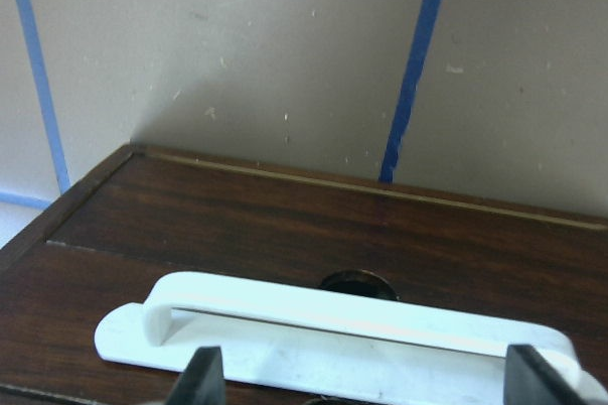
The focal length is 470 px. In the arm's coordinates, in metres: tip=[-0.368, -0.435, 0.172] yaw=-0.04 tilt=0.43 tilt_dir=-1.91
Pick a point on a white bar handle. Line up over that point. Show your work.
White bar handle: pixel (352, 318)
Going straight down, the gripper lands at: (367, 316)
Gap right in the picture ≈ -0.005 m
Gap up in the picture ≈ -0.001 m
Picture right, in the arm's axes = (cos(yaw), sin(yaw)) = (cos(-0.04), sin(-0.04)) = (0.999, -0.040)
Picture up, in the arm's axes = (-sin(yaw), cos(yaw)) = (0.040, 0.999)
Move = gap right × picture right + gap up × picture up = -0.005 × (0.999, -0.040) + (-0.001) × (0.040, 0.999) = (-0.005, -0.001) m
Target = tip + move = (-0.368, -0.435) + (-0.005, -0.001) = (-0.373, -0.436) m
Distance to move = √((-0.005)² + (-0.001)²) = 0.005 m
Lined up before the move (within 0.02 m)? 0.005 < 0.02, so yes
